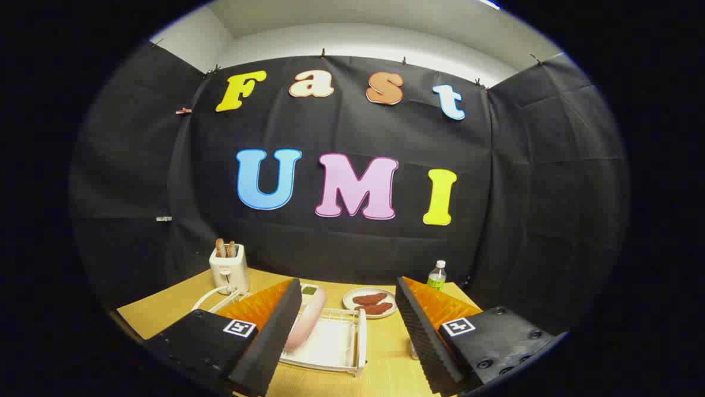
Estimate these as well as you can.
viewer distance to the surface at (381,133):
85.6 centimetres.
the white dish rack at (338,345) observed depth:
35.0 centimetres.
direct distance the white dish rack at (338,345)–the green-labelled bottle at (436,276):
39.4 centimetres.
